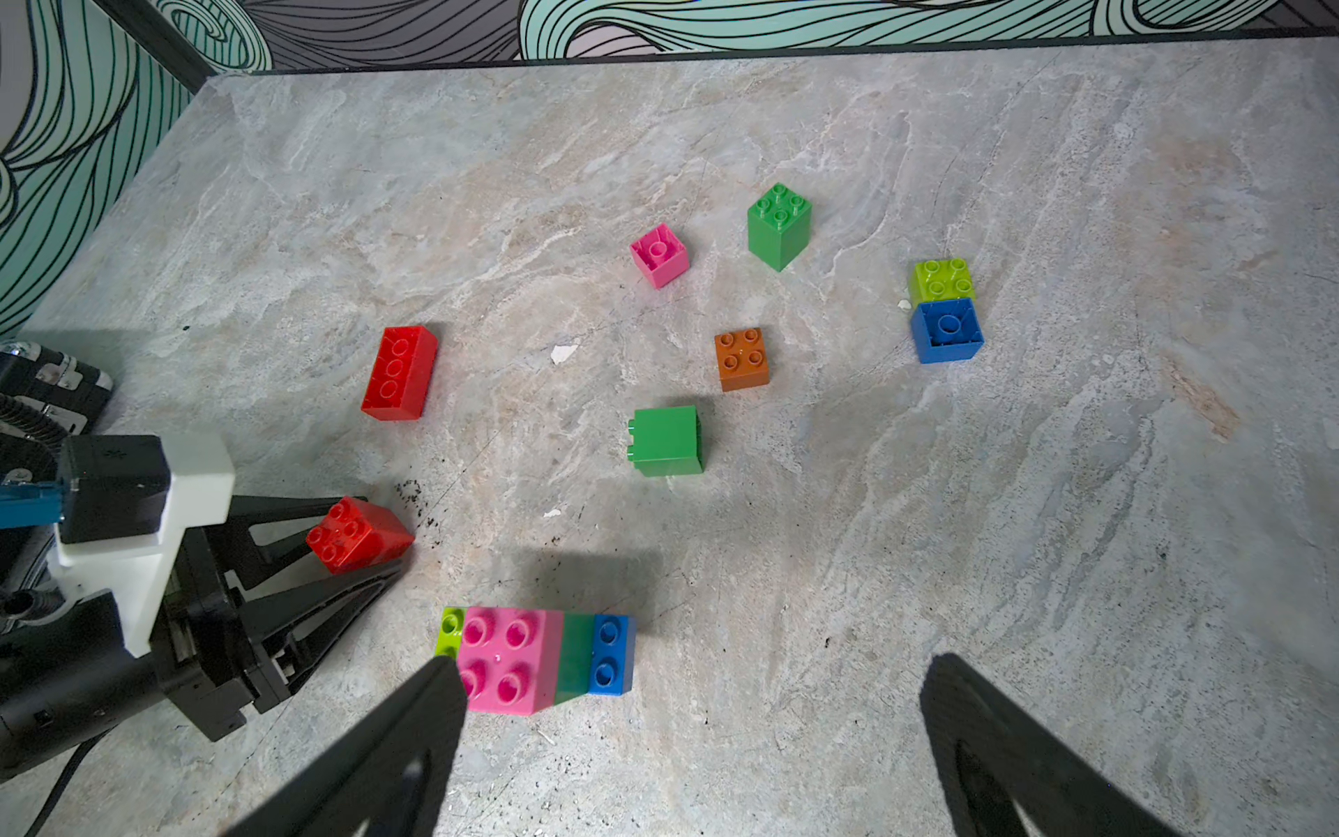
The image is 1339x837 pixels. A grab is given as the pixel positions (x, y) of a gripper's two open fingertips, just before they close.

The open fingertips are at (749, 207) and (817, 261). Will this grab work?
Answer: Yes

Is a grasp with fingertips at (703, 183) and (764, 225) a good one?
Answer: No

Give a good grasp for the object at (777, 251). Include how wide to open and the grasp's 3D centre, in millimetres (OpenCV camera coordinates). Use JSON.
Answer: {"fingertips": [[752, 273], [827, 220]], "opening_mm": 72, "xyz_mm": [81, -117, 353]}

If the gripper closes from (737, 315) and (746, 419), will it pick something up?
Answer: Yes

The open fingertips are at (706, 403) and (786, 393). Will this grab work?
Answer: No

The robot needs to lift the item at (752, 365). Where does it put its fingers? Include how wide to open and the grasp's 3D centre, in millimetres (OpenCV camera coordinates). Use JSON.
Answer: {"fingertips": [[702, 370], [779, 359]], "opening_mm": 54, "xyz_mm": [41, -32, 328]}

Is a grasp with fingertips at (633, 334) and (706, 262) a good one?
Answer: No

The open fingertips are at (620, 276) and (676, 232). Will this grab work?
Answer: Yes

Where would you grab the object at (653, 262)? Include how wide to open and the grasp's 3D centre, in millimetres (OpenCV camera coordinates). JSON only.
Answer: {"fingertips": [[616, 287], [696, 236]], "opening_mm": 75, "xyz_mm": [-19, -112, 371]}

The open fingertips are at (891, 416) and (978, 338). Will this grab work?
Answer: No

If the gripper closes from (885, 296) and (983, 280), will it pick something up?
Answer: Yes

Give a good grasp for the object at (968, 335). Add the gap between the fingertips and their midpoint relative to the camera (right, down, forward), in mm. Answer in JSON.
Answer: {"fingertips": [[892, 317], [982, 318]], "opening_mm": 58, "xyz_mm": [175, -61, 325]}

